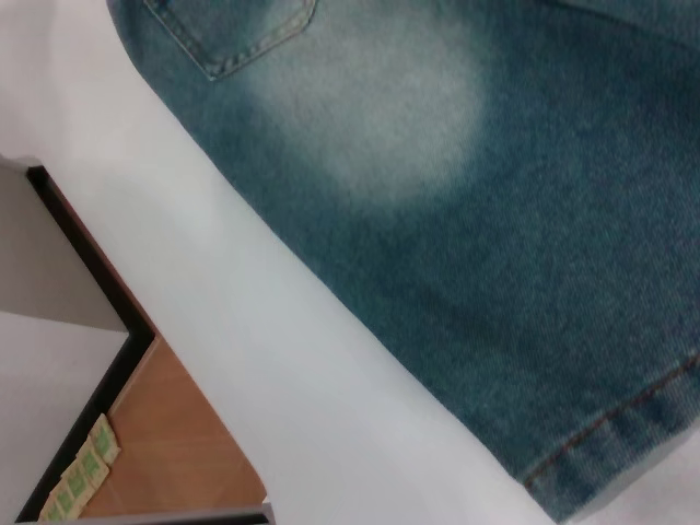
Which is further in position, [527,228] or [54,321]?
[54,321]

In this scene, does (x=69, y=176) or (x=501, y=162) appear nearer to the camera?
(x=501, y=162)

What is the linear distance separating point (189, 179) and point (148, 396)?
1.139 metres

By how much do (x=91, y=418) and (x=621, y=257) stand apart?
4.727 ft

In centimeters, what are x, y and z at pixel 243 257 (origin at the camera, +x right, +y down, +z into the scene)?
(-5.5, -0.3, 31.7)

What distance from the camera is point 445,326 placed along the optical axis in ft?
0.796

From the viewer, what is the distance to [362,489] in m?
0.250

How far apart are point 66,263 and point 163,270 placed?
4.392ft

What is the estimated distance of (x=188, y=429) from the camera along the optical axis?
51.09 inches

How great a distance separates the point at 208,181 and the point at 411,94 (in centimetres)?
12.4

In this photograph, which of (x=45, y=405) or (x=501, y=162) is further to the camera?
(x=45, y=405)

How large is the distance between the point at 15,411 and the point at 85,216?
108.7 centimetres

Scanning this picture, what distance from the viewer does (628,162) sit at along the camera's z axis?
0.718ft

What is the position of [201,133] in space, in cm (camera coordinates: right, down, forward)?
(-8.3, -6.9, 35.3)

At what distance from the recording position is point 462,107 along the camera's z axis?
0.262m

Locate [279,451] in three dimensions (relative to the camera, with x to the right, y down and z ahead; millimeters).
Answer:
(-33, 78, 278)

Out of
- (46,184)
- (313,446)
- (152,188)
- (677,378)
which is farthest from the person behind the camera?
(46,184)

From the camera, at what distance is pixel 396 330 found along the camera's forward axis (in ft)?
0.835

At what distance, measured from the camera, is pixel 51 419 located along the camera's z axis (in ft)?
4.538

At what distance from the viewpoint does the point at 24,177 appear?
1902 millimetres

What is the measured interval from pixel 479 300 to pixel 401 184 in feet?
0.203

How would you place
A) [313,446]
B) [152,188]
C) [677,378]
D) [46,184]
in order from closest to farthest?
[677,378] < [313,446] < [152,188] < [46,184]

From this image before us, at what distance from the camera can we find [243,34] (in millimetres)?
349
